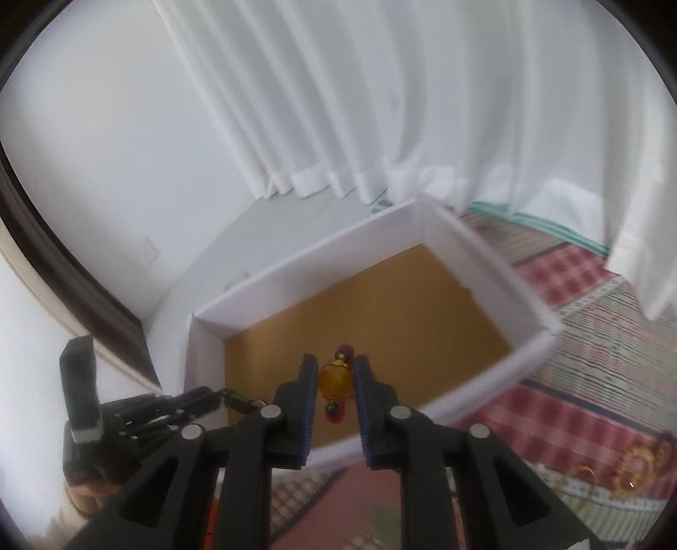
1. Need depth of the spot at (x=408, y=290) from the camera. (in centimeters) Just the number.
41.2
2. how far away is the spot at (x=488, y=198) from the camera in this shot
(in centimeters) Just the number.
44.3
3. Tell me which of the spot at (x=309, y=127) and the spot at (x=519, y=333) sits nearer to the lens.
spot at (x=519, y=333)
4. How far apart are the spot at (x=488, y=198) and the spot at (x=370, y=143) in real space, point to point, in centimeters? Just the number.
28.7
5. What's the as-the-crow-flies distance from the spot at (x=519, y=333) to the spot at (x=129, y=166), in centimeters? Just the number.
103.0
6. What's the depth to the spot at (x=178, y=228), in centimeters? Just the number.
76.9
